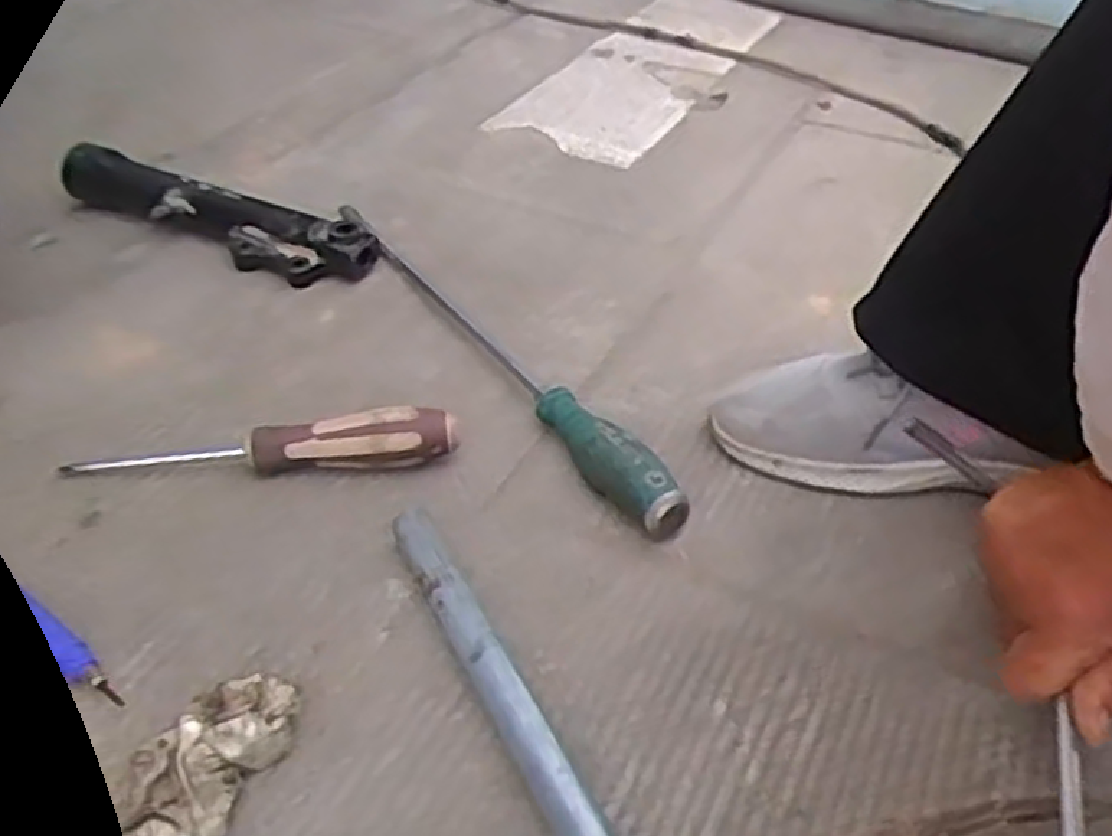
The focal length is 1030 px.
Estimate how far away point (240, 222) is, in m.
0.719
